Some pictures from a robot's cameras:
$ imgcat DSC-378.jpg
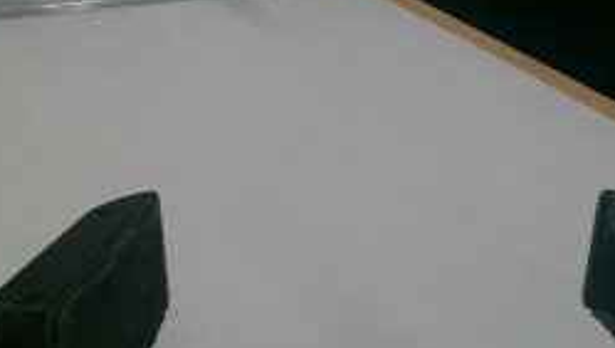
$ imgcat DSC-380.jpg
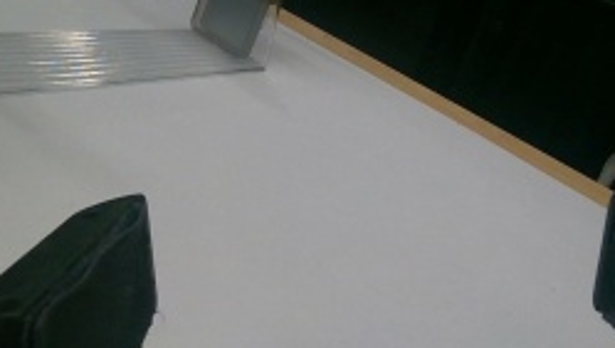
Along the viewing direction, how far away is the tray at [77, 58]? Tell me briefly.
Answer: The depth of the tray at [77, 58] is 0.374 meters.
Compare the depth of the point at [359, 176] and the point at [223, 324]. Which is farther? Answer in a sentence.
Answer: Of the point at [359, 176] and the point at [223, 324], the camera is farther from the point at [359, 176].
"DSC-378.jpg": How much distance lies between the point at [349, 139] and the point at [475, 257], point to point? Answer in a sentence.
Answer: distance from the point at [349, 139] to the point at [475, 257] is roughly 0.095 meters
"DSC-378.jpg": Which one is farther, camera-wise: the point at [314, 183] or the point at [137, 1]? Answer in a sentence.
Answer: Of the point at [314, 183] and the point at [137, 1], the more distant from the viewpoint is the point at [137, 1].
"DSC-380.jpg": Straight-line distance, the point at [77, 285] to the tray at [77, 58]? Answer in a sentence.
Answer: Measured point to point, the point at [77, 285] and the tray at [77, 58] are 0.351 meters apart.
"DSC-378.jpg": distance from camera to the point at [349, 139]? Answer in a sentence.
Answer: Seen from the camera, the point at [349, 139] lies at a depth of 0.294 meters.
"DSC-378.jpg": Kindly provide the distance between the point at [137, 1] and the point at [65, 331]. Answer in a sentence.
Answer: As the crow flies, the point at [137, 1] to the point at [65, 331] is 0.341 meters.
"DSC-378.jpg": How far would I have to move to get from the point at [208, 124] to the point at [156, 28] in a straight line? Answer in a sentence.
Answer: From the point at [208, 124] to the point at [156, 28] it is 0.109 meters.
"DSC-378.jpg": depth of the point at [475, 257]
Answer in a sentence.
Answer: In camera coordinates, the point at [475, 257] has a depth of 0.240 meters.
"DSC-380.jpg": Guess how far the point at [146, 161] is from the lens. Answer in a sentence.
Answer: The z-distance from the camera to the point at [146, 161] is 0.323 meters.
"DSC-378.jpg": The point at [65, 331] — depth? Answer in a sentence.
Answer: The estimated depth of the point at [65, 331] from the camera is 0.062 meters.
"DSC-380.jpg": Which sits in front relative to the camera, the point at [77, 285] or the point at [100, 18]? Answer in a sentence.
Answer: Measured from the camera, the closer of the point at [77, 285] and the point at [100, 18] is the point at [77, 285].
